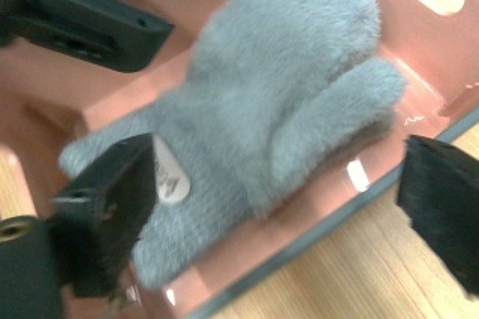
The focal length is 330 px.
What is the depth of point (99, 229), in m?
0.066
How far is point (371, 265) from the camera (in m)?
0.189
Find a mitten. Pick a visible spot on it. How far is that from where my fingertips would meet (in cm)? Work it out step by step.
Where the fingertips would meet: pixel (270, 158), depth ≈ 11.2 cm
Mitten: pixel (280, 101), depth ≈ 17.6 cm
Forward = object depth - fingertip depth = 17.6 - 11.2 = 6.4 cm
Right of the fingertips ≈ 1.0 cm
Down from the fingertips ≈ -2.7 cm
Total distance = sqrt(forward^2 + right^2 + down^2) = sqrt(6.4^2 + 1.0^2 + (-2.7)^2) = 7.0 cm
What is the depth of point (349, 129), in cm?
16.4
